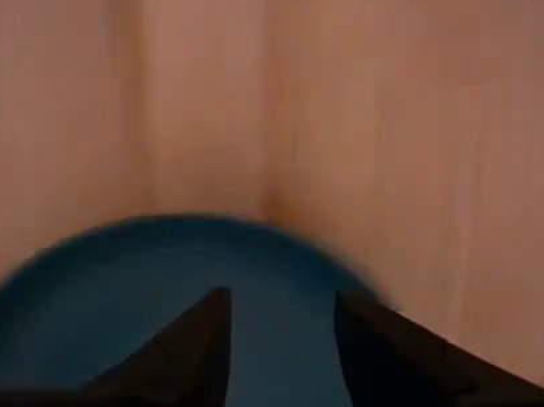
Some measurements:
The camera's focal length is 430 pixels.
Relative to my gripper, is the blue plate at (97, 293) on the left or the right? Reply in plain English.
Answer:
To reach the blue plate at (97, 293), the hand has to go left.
How far away along the pointing direction is the blue plate at (97, 293) from the gripper fingertips? Reply in plain English.
Answer:
The fingertips would draw even with the blue plate at (97, 293) after a forward move of 60 millimetres.
